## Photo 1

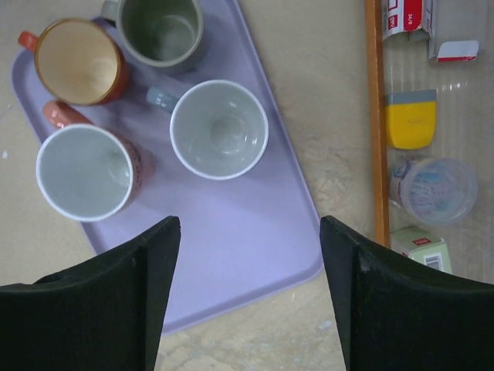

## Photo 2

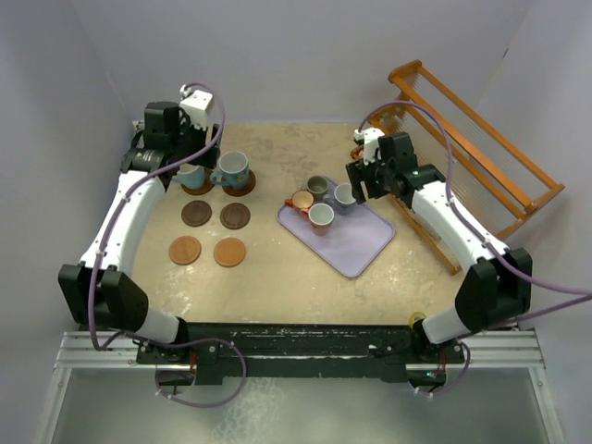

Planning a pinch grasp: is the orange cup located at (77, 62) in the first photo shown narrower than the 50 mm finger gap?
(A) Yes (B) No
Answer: B
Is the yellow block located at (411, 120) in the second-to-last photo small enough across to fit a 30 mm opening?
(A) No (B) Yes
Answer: A
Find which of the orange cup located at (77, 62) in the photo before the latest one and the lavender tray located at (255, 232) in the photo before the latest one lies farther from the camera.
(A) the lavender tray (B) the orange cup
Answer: A
